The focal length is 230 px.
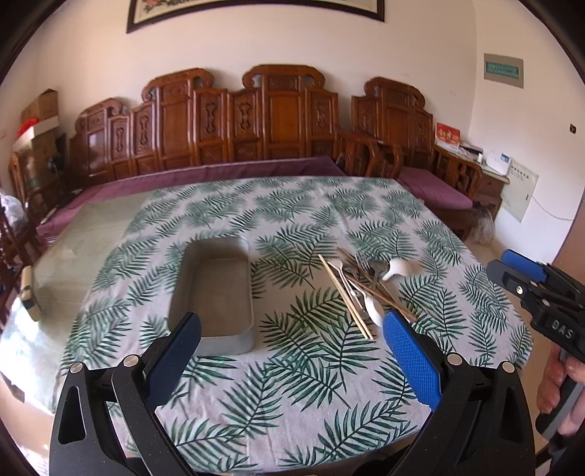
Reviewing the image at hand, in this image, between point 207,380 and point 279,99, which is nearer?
point 207,380

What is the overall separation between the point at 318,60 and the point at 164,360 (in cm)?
163.7

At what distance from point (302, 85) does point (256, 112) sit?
34.6 centimetres

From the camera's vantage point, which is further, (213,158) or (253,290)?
(213,158)

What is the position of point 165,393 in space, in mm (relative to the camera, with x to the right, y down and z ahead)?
(-51, 58, 66)

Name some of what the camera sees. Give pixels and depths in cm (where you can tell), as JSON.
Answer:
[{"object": "empty grey metal tray", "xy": [216, 289], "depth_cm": 37.8}, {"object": "carved wooden sofa", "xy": [255, 128], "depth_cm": 124.1}, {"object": "table", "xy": [73, 238]}, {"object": "small block", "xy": [27, 293]}]

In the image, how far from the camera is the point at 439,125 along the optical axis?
1.31 m

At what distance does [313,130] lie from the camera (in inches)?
50.76

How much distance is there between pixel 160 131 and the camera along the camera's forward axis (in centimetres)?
114.2

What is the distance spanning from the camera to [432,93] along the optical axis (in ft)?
3.90

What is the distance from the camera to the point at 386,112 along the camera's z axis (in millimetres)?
1262

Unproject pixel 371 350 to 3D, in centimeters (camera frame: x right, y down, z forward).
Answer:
(11.8, 14.9, 29.5)

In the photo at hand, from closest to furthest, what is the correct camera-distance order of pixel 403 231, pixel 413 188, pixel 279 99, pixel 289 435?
pixel 289 435 < pixel 403 231 < pixel 413 188 < pixel 279 99

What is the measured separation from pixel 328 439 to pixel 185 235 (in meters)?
0.50

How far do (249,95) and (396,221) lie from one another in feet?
3.88

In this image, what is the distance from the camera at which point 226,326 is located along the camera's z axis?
1.055 feet

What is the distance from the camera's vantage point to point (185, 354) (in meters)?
0.09

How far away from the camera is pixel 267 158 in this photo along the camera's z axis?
4.379 feet
